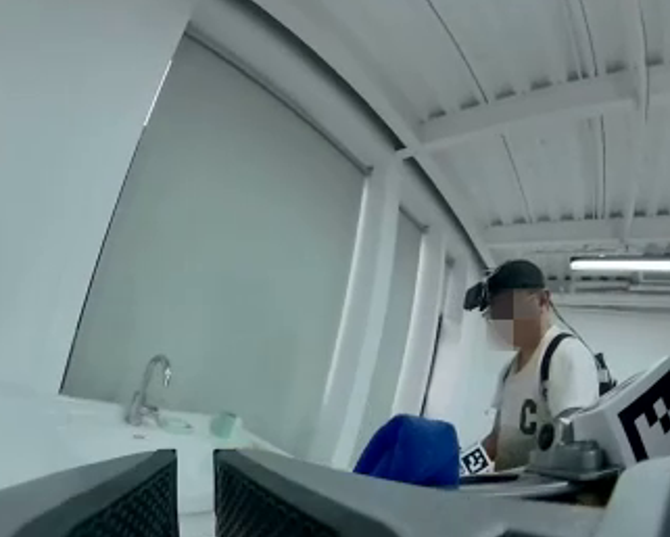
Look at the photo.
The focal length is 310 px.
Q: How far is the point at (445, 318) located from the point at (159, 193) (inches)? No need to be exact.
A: 140
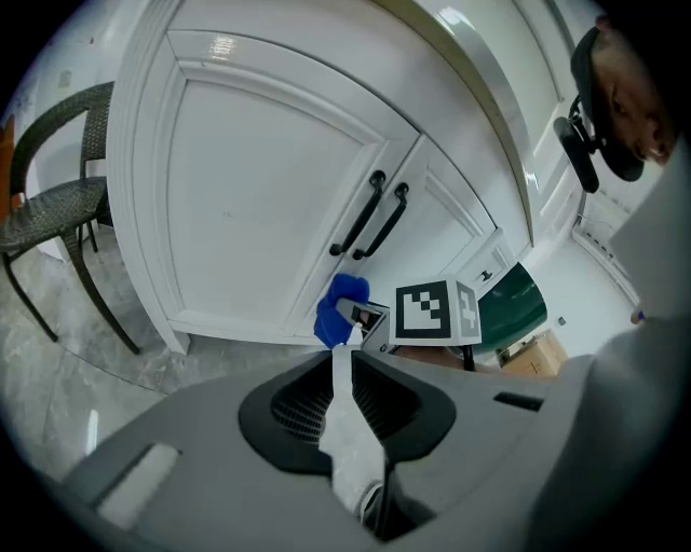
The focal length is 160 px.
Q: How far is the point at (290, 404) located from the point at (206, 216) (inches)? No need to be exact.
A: 8
